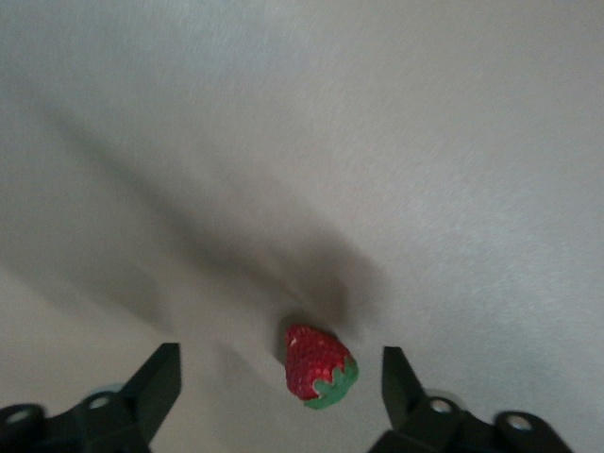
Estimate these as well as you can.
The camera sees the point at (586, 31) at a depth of 143 millimeters.
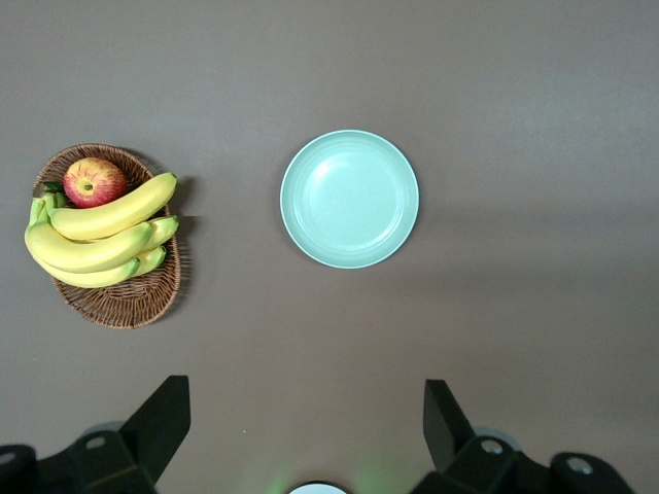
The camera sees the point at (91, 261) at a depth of 521 millimeters.
